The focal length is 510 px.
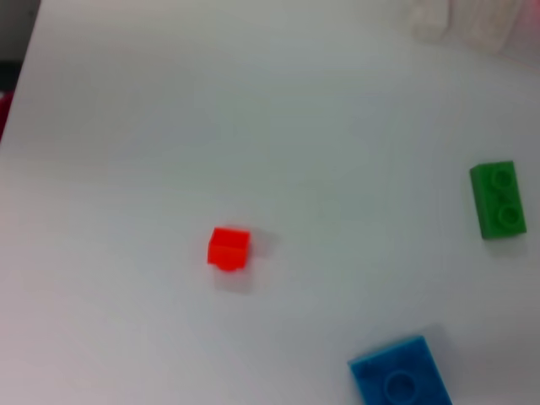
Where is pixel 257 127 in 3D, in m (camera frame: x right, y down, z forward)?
(-0.008, -0.034, 0.225)

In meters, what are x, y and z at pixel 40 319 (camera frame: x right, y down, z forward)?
(-0.094, 0.046, 0.207)

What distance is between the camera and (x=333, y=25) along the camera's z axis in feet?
0.769

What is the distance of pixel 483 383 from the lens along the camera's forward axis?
0.684ft

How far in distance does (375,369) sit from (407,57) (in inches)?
5.36

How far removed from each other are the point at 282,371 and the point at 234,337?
0.024m

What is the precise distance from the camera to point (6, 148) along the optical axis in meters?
0.221

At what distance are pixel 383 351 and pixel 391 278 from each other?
0.099 ft

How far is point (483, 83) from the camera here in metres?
0.232

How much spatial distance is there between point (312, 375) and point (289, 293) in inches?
1.33

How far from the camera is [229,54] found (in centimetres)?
23.1

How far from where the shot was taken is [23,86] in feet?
0.742

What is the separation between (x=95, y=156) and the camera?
0.725 feet

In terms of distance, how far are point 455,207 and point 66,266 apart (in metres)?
0.165

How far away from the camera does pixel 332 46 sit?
232 millimetres

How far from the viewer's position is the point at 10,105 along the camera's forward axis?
0.229 meters

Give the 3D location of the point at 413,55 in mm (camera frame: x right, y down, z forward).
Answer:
(62, -68, 233)

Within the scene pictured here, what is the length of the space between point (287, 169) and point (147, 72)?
76mm
